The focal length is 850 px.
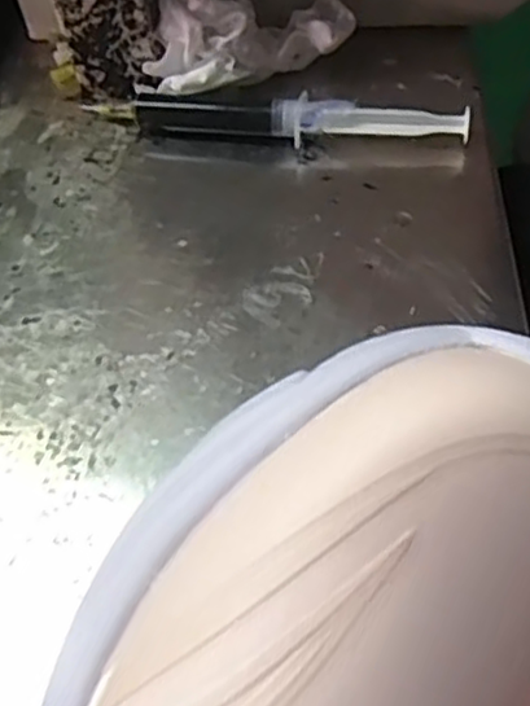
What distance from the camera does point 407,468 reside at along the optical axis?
0.384 feet

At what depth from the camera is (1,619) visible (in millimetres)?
282

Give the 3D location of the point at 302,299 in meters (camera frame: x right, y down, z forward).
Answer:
(0.015, -0.021, 0.335)

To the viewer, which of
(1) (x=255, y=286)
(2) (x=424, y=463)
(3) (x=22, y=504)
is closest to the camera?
(2) (x=424, y=463)

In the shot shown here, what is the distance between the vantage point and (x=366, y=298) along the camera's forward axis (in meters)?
0.33

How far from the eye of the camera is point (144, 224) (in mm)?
361

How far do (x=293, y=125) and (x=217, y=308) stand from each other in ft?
0.31

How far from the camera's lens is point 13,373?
12.97 inches

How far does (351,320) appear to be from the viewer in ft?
1.07

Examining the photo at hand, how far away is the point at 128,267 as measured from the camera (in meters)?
0.35

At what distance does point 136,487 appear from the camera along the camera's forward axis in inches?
11.82

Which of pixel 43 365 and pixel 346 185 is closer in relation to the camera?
pixel 43 365

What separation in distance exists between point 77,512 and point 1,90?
0.23 metres

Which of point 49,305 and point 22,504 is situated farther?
point 49,305

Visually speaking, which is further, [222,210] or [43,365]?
[222,210]

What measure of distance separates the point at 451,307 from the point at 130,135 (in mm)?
172

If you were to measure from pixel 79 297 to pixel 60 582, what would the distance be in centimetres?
11.2

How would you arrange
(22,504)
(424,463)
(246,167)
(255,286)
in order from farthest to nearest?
1. (246,167)
2. (255,286)
3. (22,504)
4. (424,463)

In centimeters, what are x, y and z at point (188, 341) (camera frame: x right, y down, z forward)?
(-2.9, -0.5, 33.0)

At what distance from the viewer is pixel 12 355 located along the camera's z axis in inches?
13.14

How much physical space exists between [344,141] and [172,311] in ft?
0.37

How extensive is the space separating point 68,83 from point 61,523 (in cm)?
22.3

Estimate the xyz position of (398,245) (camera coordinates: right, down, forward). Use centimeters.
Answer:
(5.5, -4.5, 34.6)
